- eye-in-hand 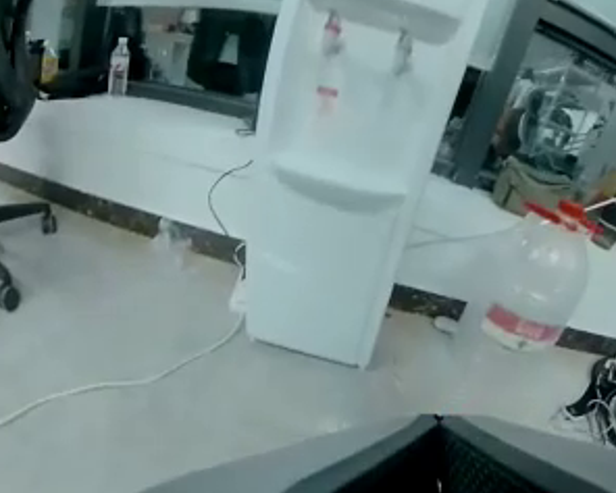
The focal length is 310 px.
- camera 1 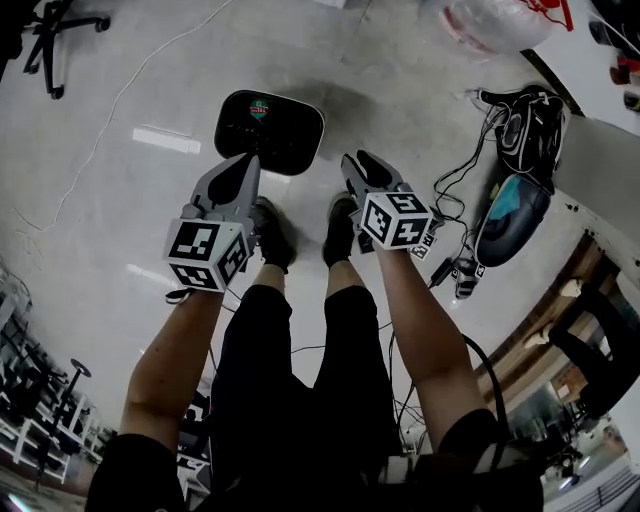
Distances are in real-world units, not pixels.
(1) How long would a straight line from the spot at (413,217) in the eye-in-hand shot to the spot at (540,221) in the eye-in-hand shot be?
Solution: Approx. 32 cm.
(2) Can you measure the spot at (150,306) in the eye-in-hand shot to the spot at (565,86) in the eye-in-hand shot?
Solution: Approx. 145 cm.
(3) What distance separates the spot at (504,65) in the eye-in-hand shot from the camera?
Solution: Approx. 78 cm.
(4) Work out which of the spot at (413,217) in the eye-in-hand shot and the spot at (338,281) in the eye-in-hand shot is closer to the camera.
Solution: The spot at (413,217) in the eye-in-hand shot.
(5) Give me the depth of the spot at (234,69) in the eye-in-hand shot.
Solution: Approx. 121 cm.
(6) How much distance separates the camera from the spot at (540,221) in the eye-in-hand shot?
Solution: Approx. 55 cm.
